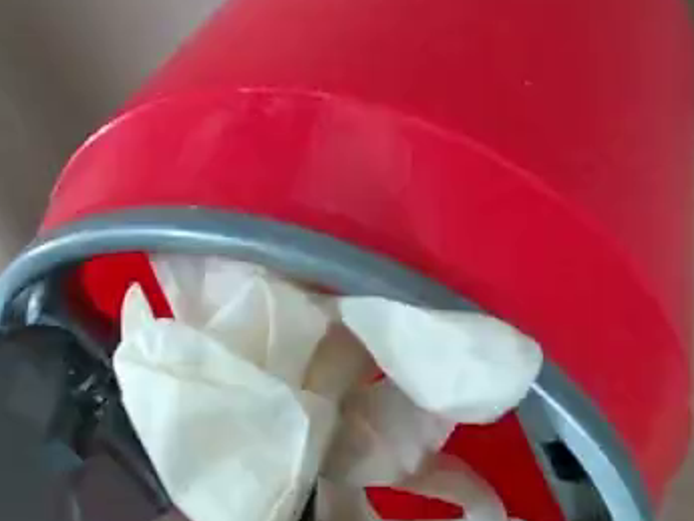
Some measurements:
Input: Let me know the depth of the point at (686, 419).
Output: Depth: 177 millimeters.
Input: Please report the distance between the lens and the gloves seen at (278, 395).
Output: It's roughly 132 millimeters from the lens.
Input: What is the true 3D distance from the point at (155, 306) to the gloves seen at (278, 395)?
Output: About 44 millimeters, straight-line.
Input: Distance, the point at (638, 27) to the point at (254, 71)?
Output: Around 124 millimeters, point to point.
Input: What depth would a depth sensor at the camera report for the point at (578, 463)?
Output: Around 157 millimeters.
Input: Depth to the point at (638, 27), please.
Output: It's 226 millimeters away.
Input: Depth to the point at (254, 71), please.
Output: The camera is 165 millimeters from the point at (254, 71).
